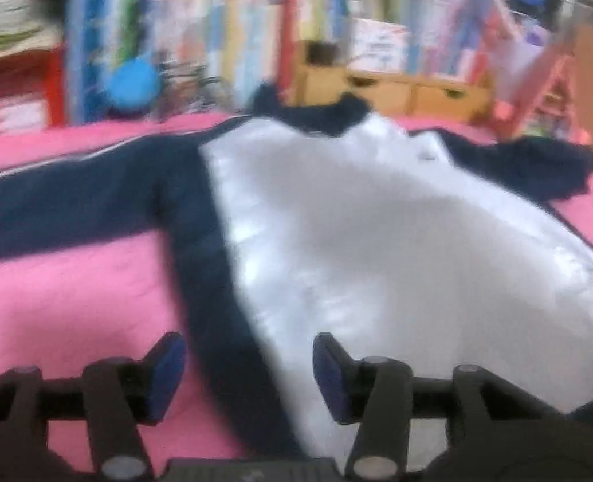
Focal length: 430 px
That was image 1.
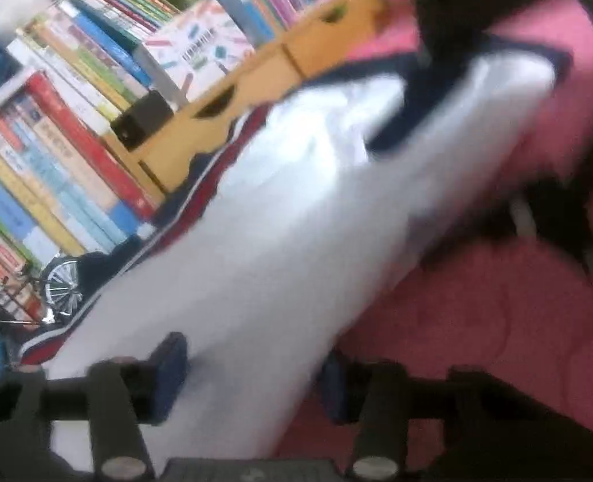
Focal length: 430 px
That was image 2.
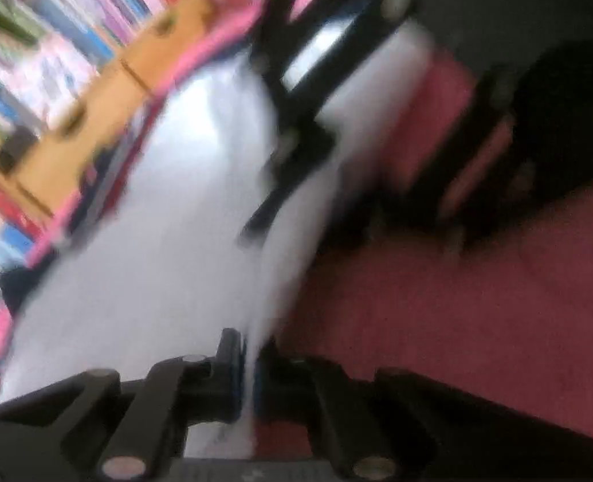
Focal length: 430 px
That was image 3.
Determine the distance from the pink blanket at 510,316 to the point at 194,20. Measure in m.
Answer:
around 0.668 metres
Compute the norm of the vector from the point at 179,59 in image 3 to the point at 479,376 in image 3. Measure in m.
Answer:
around 0.621 metres
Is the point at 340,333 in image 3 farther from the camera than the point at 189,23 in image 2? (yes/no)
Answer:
no
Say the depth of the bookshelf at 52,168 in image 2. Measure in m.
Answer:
around 0.395 metres
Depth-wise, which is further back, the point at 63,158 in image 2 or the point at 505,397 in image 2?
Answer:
the point at 63,158 in image 2
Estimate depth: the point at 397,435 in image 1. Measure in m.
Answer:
around 0.069 metres
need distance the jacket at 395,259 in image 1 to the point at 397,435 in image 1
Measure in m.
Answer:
around 0.254 metres
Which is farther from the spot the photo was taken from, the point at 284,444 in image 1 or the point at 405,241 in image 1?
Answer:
the point at 405,241 in image 1
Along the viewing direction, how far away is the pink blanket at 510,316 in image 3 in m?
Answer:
around 0.119 metres
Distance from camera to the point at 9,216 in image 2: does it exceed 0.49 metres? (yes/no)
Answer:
no
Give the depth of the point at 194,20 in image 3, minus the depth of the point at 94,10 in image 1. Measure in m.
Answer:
0.160 metres
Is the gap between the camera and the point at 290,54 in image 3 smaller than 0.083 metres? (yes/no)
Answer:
no
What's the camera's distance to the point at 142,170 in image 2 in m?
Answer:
around 0.424 metres
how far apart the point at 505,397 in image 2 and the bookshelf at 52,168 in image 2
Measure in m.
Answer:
around 0.450 metres
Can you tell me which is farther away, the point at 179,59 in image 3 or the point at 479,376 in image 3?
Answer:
the point at 179,59 in image 3
